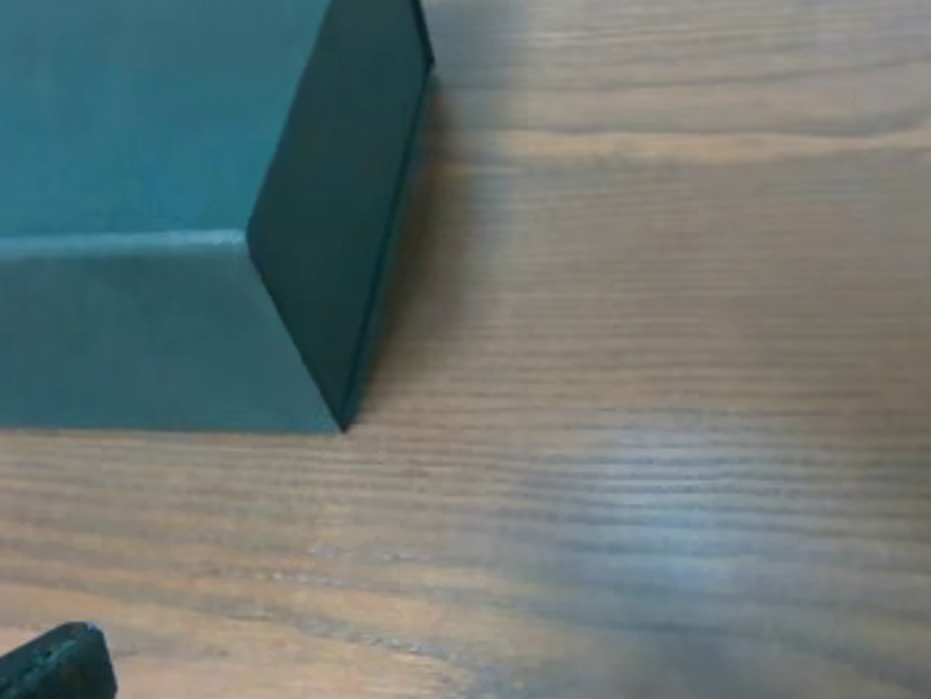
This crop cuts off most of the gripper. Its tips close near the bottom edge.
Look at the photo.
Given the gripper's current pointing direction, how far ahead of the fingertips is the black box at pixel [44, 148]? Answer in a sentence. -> Along where the gripper points, the separation between its tips and the black box at pixel [44, 148] is 15.2 centimeters.
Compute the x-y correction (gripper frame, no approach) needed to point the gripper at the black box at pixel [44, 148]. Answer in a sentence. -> The in-plane displacement from the gripper axis to the black box at pixel [44, 148] amounts to 12.3 centimeters to the left and 3.2 centimeters up.
